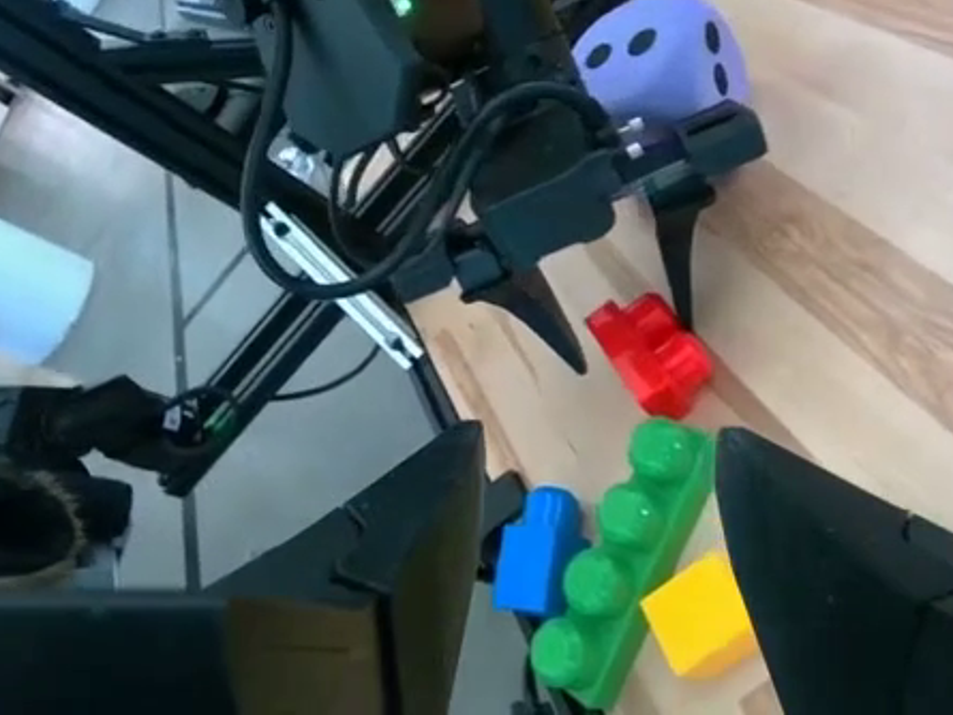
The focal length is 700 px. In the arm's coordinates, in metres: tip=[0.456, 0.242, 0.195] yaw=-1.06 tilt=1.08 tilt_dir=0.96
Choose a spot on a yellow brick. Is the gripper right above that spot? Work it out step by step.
Yellow brick: at (694, 613)
Where the gripper would land: (933, 622)
Error right in the image ~ -0.074 m
Error up in the image ~ 0.007 m
Image right, in the arm's axes = (cos(yaw), sin(yaw)) = (cos(-1.06), sin(-1.06)) = (0.489, -0.872)
Image up, in the arm's axes = (-sin(yaw), cos(yaw)) = (0.872, 0.489)
Move = error right * image right + error up * image up = -0.074 * (0.489, -0.872) + 0.007 * (0.872, 0.489) = (-0.030, 0.068) m
New position = tip + move = (0.456, 0.242) + (-0.030, 0.068) = (0.426, 0.310) m
Distance to move = sqrt((-0.030)**2 + 0.068**2) = 0.074 m
Lined up (within 0.02 m)? 0.074 >= 0.02, so no
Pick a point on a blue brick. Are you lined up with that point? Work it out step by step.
Blue brick: at (536, 551)
Where the gripper would land: (933, 622)
Error right in the image ~ -0.149 m
Error up in the image ~ 0.042 m
Image right, in the arm's axes = (cos(yaw), sin(yaw)) = (cos(-1.06), sin(-1.06)) = (0.489, -0.872)
Image up, in the arm's axes = (-sin(yaw), cos(yaw)) = (0.872, 0.489)
Move = error right * image right + error up * image up = -0.149 * (0.489, -0.872) + 0.042 * (0.872, 0.489) = (-0.036, 0.150) m
New position = tip + move = (0.456, 0.242) + (-0.036, 0.150) = (0.420, 0.392) m
Distance to move = sqrt((-0.036)**2 + 0.150**2) = 0.154 m
Lined up (within 0.02 m)? 0.154 >= 0.02, so no
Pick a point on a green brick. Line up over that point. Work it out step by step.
Green brick: at (626, 534)
Where the gripper would land: (933, 622)
Error right in the image ~ -0.100 m
Error up in the image ~ 0.041 m
Image right, in the arm's axes = (cos(yaw), sin(yaw)) = (cos(-1.06), sin(-1.06)) = (0.489, -0.872)
Image up, in the arm's axes = (-sin(yaw), cos(yaw)) = (0.872, 0.489)
Move = error right * image right + error up * image up = -0.100 * (0.489, -0.872) + 0.041 * (0.872, 0.489) = (-0.013, 0.107) m
New position = tip + move = (0.456, 0.242) + (-0.013, 0.107) = (0.443, 0.349) m
Distance to move = sqrt((-0.013)**2 + 0.107**2) = 0.108 m
Lined up before moving (within 0.02 m)? 0.108 >= 0.02, so no
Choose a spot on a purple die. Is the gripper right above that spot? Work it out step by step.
Purple die: at (660, 52)
Where the gripper would land: (933, 622)
Error right in the image ~ -0.029 m
Error up in the image ~ 0.240 m
Image right, in the arm's axes = (cos(yaw), sin(yaw)) = (cos(-1.06), sin(-1.06)) = (0.489, -0.872)
Image up, in the arm's axes = (-sin(yaw), cos(yaw)) = (0.872, 0.489)
Move = error right * image right + error up * image up = -0.029 * (0.489, -0.872) + 0.240 * (0.872, 0.489) = (0.195, 0.143) m
New position = tip + move = (0.456, 0.242) + (0.195, 0.143) = (0.651, 0.385) m
Distance to move = sqrt(0.195**2 + 0.143**2) = 0.242 m
Lined up (within 0.02 m)? 0.242 >= 0.02, so no
